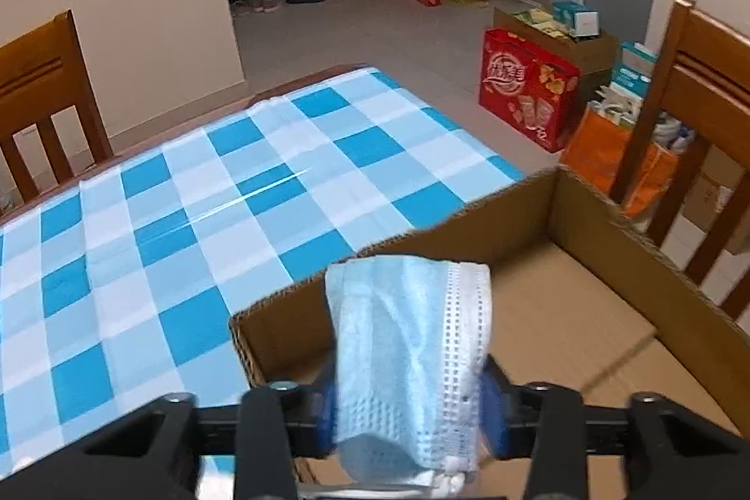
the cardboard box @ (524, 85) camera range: 162.5 centimetres.
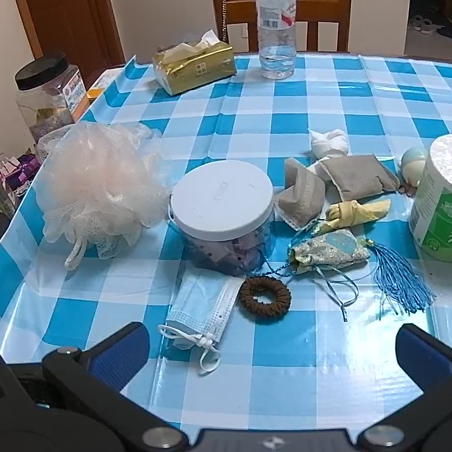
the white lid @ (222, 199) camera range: 33.6 centimetres.
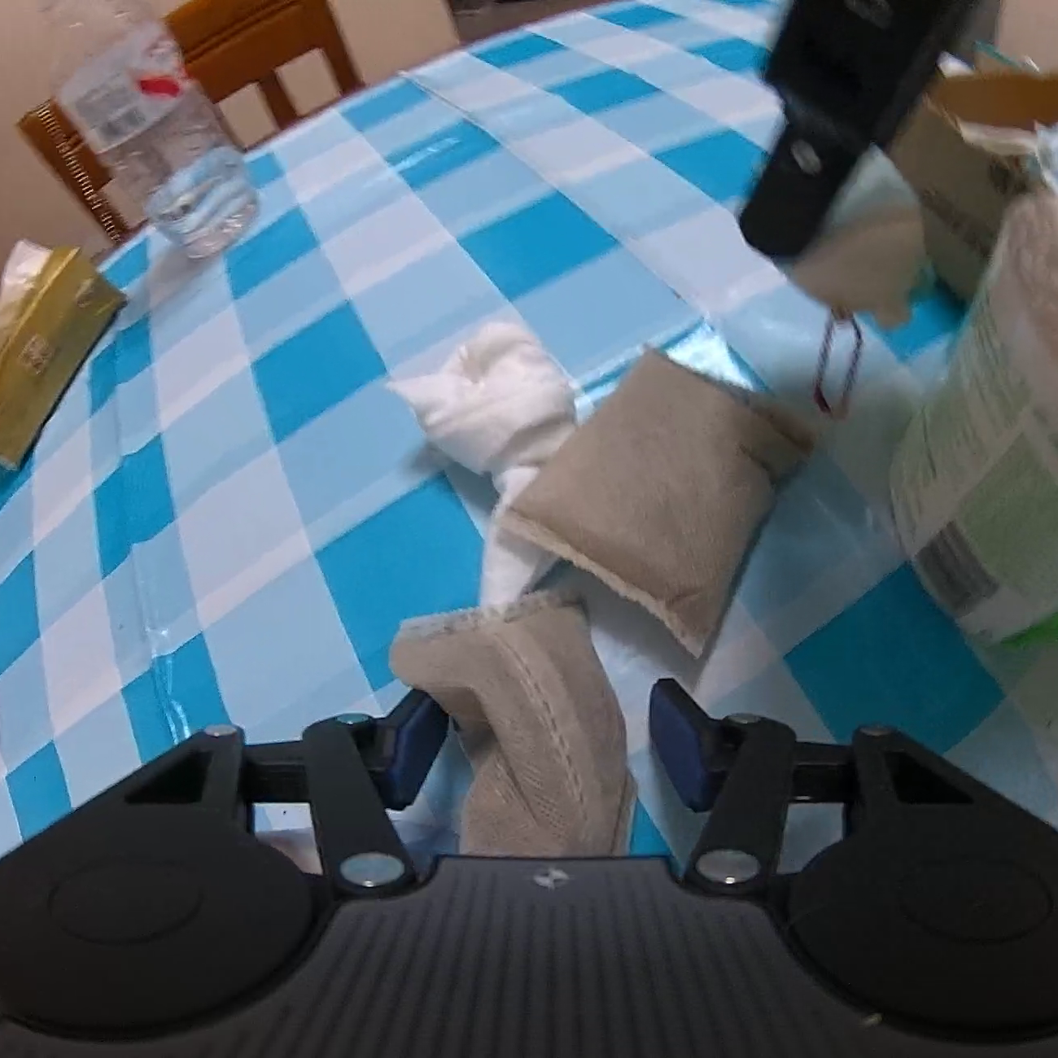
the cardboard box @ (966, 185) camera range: 15.1 centimetres.
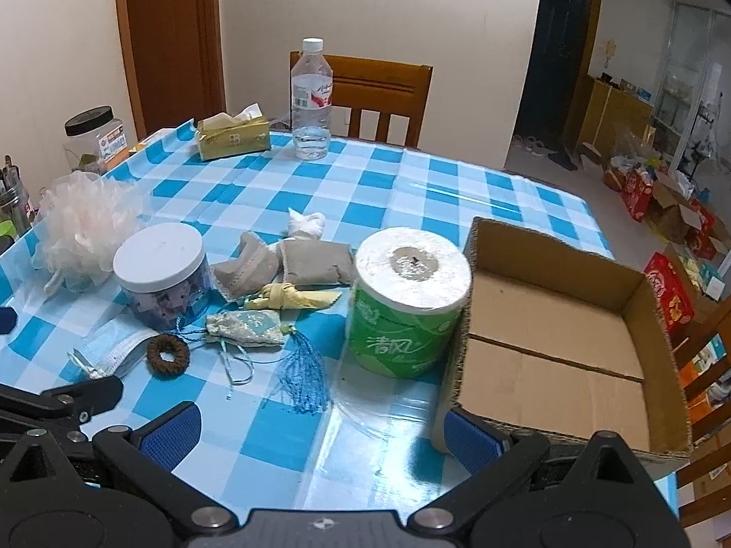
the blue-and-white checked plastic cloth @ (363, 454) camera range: 28.4 centimetres.
